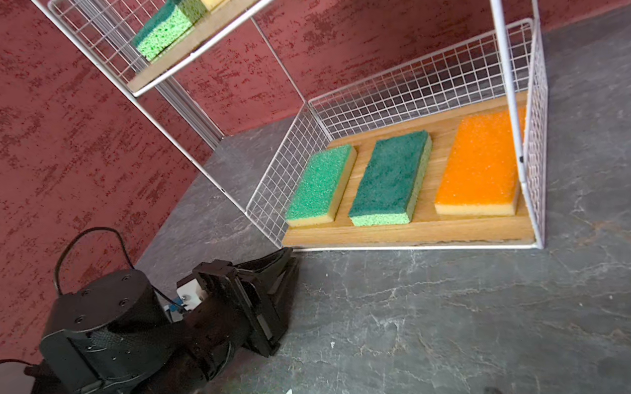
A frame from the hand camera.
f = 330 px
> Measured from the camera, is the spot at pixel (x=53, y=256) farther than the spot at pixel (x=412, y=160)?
Yes.
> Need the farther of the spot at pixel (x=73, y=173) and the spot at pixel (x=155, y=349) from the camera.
The spot at pixel (x=73, y=173).
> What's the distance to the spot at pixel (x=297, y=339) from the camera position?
Approximately 13.6 in.
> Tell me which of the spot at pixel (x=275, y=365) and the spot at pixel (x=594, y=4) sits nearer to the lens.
The spot at pixel (x=275, y=365).
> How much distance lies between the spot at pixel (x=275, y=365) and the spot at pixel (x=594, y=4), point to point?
Approximately 21.9 in.
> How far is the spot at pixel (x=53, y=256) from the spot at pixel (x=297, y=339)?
Approximately 22.4 in.
